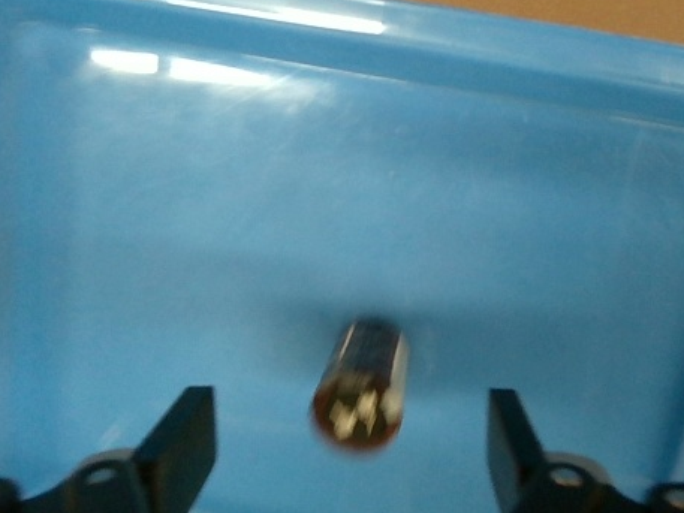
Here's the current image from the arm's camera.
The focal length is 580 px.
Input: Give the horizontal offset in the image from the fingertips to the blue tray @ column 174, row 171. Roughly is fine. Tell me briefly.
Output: About 3 in to the left.
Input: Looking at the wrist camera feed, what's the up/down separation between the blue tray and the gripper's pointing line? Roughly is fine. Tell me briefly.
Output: Around 3 in up, I think.
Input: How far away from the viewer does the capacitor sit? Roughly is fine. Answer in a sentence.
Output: It's roughly 7 in from the lens.
